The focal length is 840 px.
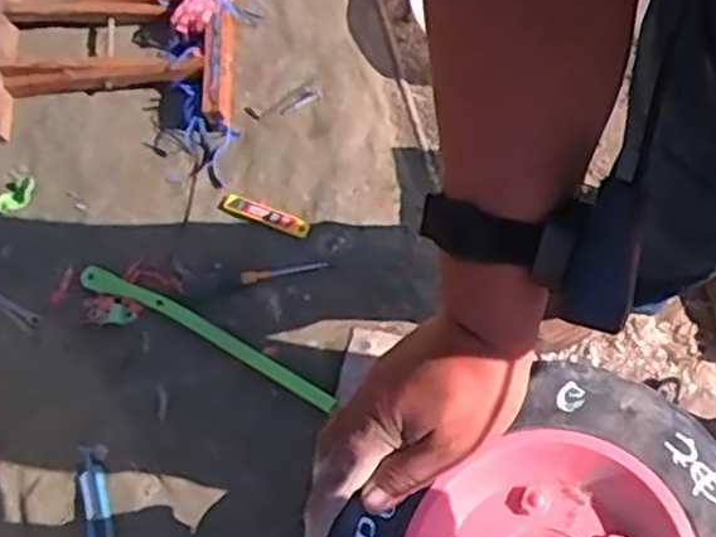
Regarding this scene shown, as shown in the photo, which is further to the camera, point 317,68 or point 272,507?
point 317,68

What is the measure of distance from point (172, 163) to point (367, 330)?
397 millimetres

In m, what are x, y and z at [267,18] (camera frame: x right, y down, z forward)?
(-0.134, -0.383, 1.361)

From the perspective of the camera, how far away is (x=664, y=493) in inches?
17.26

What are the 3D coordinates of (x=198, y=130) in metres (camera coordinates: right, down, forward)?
(-0.234, -0.203, 1.316)

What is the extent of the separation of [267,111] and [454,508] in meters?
0.97

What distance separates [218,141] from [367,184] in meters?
0.23

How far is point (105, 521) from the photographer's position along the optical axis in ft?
3.77

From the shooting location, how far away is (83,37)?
1.39 metres

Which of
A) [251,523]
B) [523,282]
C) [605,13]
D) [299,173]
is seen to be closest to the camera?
[605,13]

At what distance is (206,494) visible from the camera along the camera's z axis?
118.4cm

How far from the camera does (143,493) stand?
1.19 m

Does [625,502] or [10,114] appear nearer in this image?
[625,502]

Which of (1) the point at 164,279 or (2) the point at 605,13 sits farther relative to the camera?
(1) the point at 164,279

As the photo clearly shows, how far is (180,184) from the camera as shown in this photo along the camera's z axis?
4.349 ft

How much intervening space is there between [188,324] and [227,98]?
0.35 meters

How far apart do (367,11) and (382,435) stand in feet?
3.55

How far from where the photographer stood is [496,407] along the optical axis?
40.6 centimetres

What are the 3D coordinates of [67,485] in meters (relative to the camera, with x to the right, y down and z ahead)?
(-0.403, 0.307, 1.202)

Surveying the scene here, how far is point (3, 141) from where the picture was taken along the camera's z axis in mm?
1393

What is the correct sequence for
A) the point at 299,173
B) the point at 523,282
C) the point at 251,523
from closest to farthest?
the point at 523,282, the point at 251,523, the point at 299,173

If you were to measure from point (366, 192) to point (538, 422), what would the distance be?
2.803 ft

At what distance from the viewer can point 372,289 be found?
123.5cm
